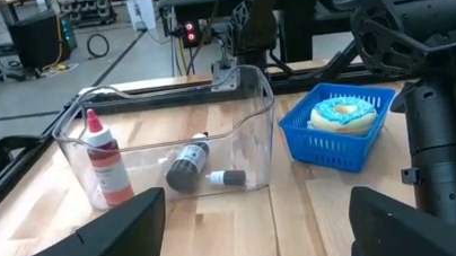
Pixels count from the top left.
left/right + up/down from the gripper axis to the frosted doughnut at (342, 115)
right 13.2 centimeters, down 7.4 centimeters
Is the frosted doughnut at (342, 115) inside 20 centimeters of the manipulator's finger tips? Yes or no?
no
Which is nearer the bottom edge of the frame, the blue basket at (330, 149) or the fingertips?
the fingertips
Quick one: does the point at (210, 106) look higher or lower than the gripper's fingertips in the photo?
higher
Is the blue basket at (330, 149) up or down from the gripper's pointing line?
down
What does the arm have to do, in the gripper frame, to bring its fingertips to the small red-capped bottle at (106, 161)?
left 14.6 centimeters, down 11.2 centimeters, forward 28.0 centimeters
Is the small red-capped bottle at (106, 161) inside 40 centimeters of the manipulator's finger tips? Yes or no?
yes
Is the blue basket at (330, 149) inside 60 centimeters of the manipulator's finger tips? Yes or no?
yes
